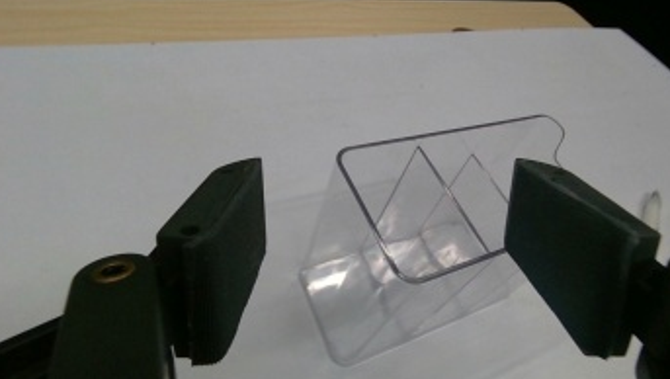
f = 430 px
What is the distance between the camera and the spot at x=616, y=362?
25 cm
What's the range from the camera to the spot at x=278, y=2?
44 cm
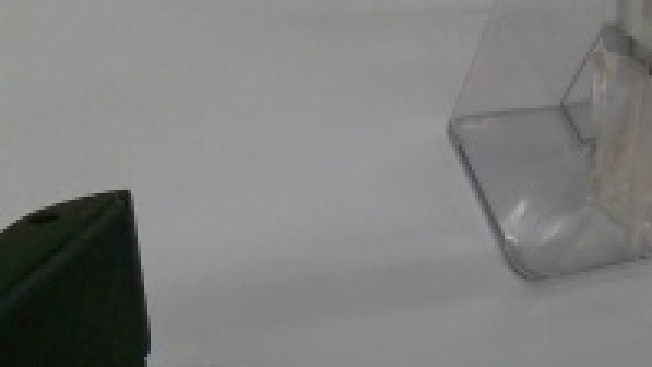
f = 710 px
What is the distance between the camera and the spot at x=224, y=335?
16 cm
What's the range from the camera to the spot at x=201, y=57?
21 cm
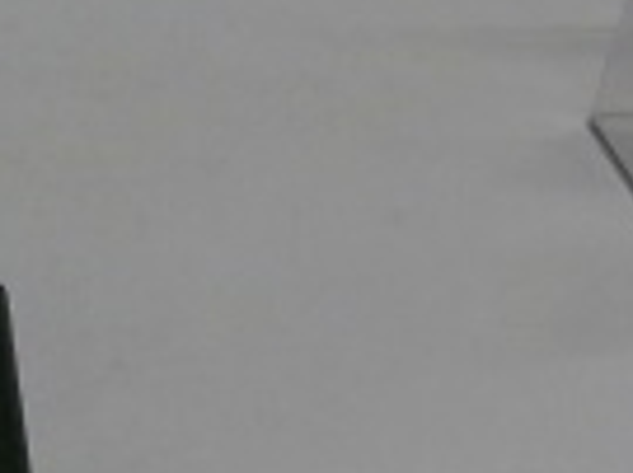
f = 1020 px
What is the distance between the camera and the spot at x=293, y=395?
23 cm
What's the range from the camera to the spot at x=199, y=231?
27 cm
